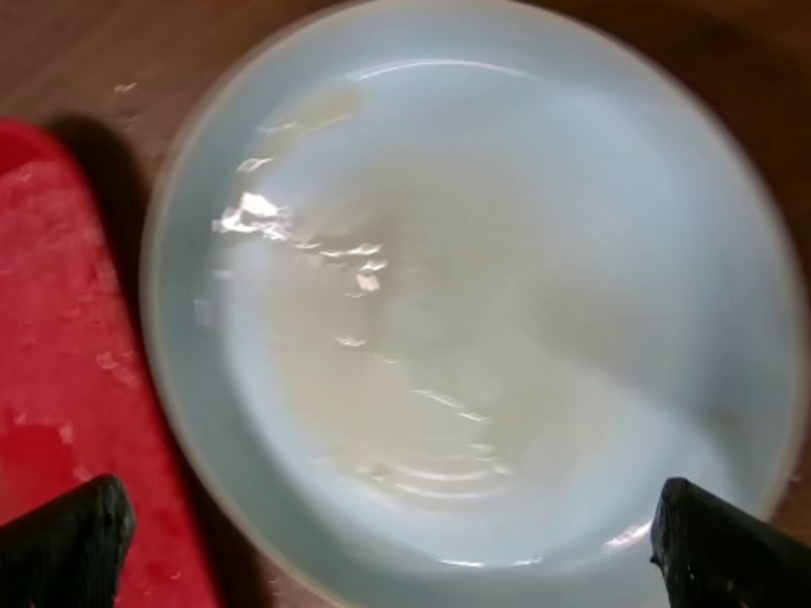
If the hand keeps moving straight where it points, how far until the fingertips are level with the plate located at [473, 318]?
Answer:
3.2 inches
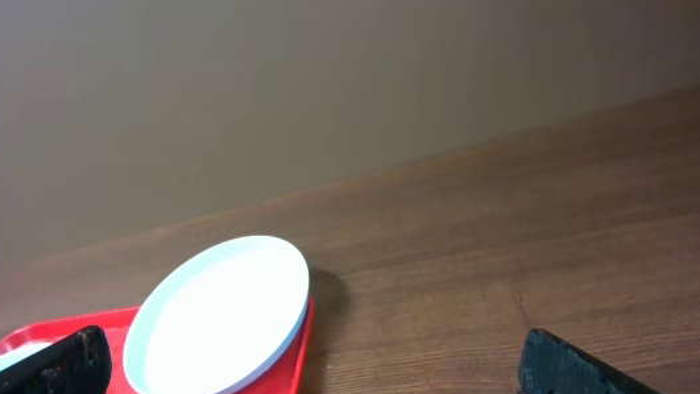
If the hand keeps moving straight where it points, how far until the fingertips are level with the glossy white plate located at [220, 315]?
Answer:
10.1 inches
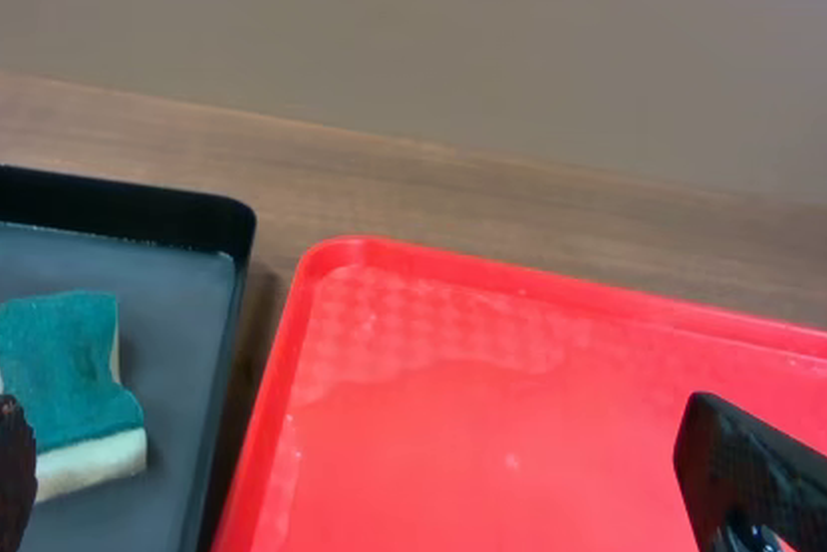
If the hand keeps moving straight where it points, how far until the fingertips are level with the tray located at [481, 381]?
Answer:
7.8 inches
